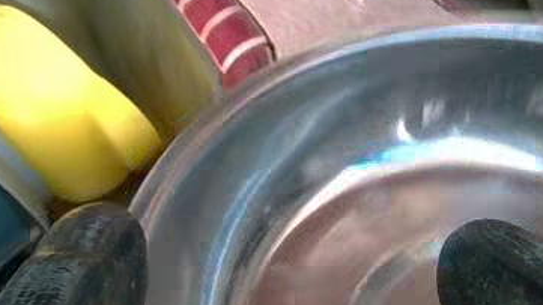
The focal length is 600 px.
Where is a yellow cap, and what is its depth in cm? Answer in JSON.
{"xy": [63, 117], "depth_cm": 26.8}
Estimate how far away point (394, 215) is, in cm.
15.0
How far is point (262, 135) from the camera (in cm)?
14.1
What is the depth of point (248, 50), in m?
0.19
